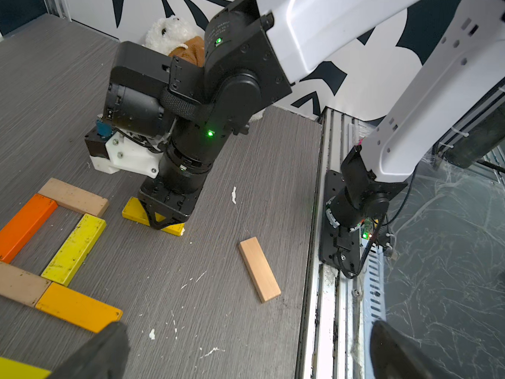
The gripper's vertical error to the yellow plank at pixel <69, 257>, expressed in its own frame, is 12.8 cm down.
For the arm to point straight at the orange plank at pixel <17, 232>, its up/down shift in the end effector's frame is 10.1 cm down.
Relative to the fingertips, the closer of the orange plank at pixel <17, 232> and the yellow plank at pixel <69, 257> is the yellow plank.
